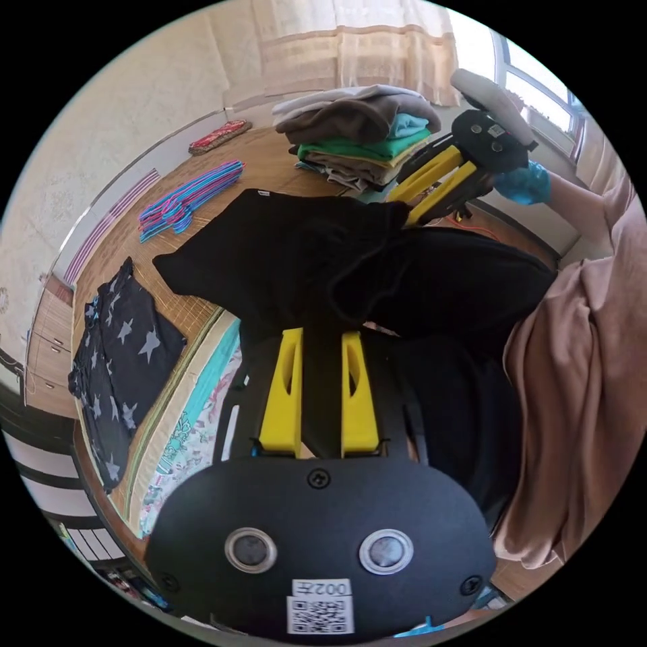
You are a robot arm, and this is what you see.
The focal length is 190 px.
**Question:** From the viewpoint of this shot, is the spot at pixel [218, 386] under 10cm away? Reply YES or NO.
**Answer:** NO.

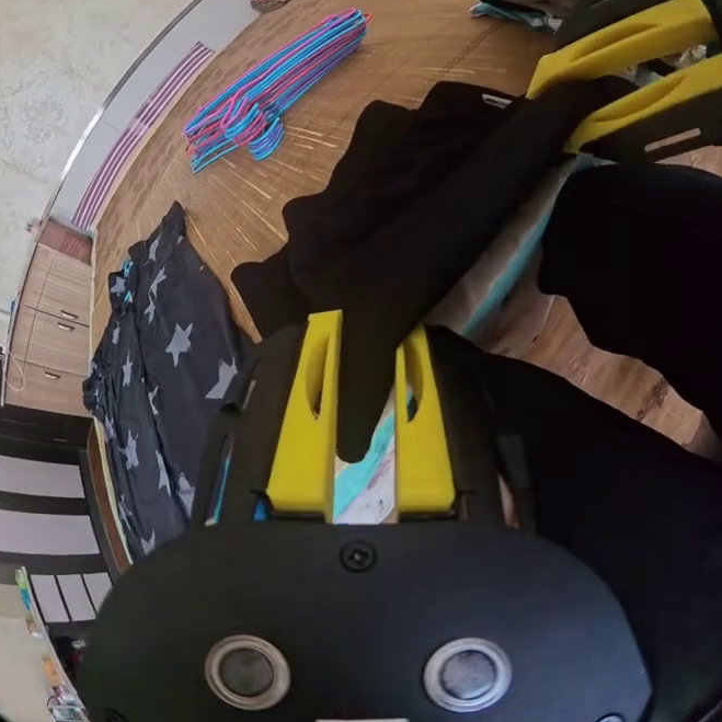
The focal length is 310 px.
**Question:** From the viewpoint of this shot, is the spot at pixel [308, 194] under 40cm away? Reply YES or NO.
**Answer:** YES.

